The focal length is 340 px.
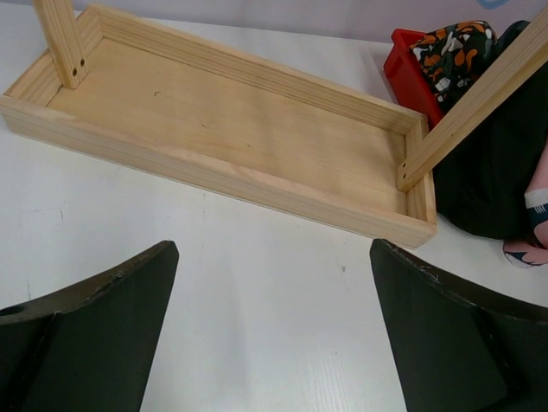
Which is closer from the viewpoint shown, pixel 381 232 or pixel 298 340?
pixel 298 340

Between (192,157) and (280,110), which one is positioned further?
(280,110)

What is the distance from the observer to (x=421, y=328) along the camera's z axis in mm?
98

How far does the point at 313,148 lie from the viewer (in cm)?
53.3

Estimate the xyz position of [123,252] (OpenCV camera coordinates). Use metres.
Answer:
(-0.176, 0.054, 0.388)

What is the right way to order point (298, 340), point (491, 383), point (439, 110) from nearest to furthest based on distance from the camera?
1. point (491, 383)
2. point (298, 340)
3. point (439, 110)

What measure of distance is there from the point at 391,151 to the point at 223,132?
28.7cm

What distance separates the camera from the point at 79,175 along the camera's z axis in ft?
1.387

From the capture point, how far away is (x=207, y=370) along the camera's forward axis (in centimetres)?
34.7

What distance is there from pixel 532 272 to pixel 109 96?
2.307 feet

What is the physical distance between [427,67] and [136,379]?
2.035 ft

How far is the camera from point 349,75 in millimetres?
660

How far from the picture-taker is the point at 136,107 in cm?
48.9

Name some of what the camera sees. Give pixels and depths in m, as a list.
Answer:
- red bin (408,76): 0.607 m
- patterned cloth (451,50): 0.514 m

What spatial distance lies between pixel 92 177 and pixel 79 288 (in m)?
0.384

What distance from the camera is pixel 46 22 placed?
39.3 cm

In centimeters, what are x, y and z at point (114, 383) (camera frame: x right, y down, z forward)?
(-4.5, 5.0, 9.2)

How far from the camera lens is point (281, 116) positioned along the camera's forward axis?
55.2 cm
